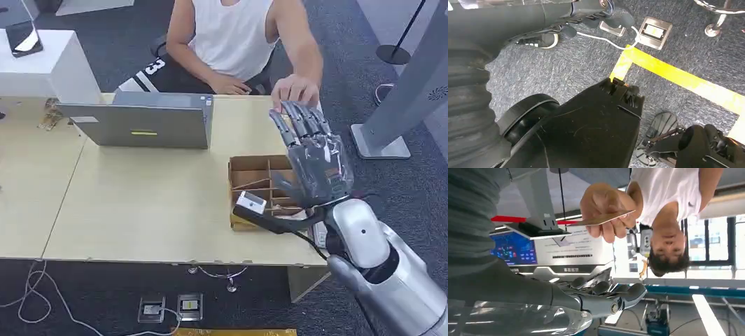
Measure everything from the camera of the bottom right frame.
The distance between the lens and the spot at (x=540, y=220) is 1.200 m.
